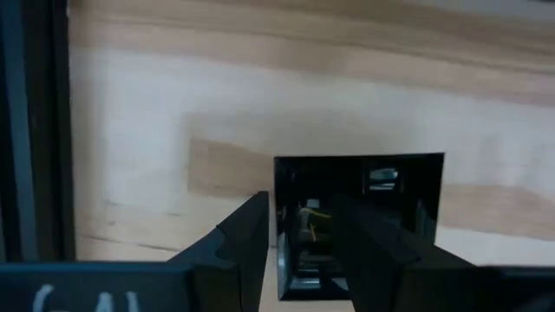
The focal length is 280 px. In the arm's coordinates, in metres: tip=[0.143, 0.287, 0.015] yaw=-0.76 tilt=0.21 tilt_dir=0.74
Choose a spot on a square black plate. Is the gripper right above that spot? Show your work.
Square black plate: pixel (338, 177)
Where the gripper would land: (303, 201)
Gap right in the image ≈ 0.014 m
Gap up in the image ≈ 0.010 m
Image right, in the arm's axes = (cos(yaw), sin(yaw)) = (cos(-0.76), sin(-0.76)) = (0.725, -0.689)
Image up, in the arm's axes = (-sin(yaw), cos(yaw)) = (0.689, 0.725)
Move = gap right × image right + gap up × image up = 0.014 × (0.725, -0.689) + 0.010 × (0.689, 0.725) = (0.017, -0.002) m
New position = tip + move = (0.143, 0.287) + (0.017, -0.002) = (0.160, 0.285) m
Length of the move = √(0.017² + (-0.002)²) = 0.017 m
Lined up (within 0.02 m)? 0.017 < 0.02, so yes
